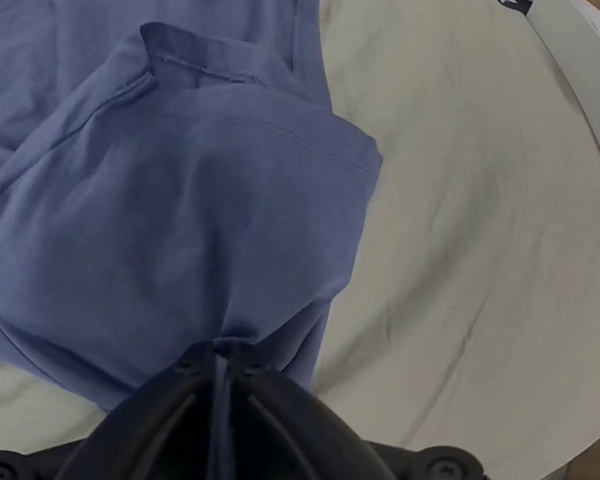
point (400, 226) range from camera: 14.3 centimeters
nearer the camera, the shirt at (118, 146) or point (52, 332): point (52, 332)
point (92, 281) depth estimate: 11.4 centimeters
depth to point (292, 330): 12.5 centimeters
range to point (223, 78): 15.0 centimeters
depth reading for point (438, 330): 13.1 centimeters
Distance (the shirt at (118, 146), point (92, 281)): 6.6 centimeters
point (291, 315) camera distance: 12.2 centimeters
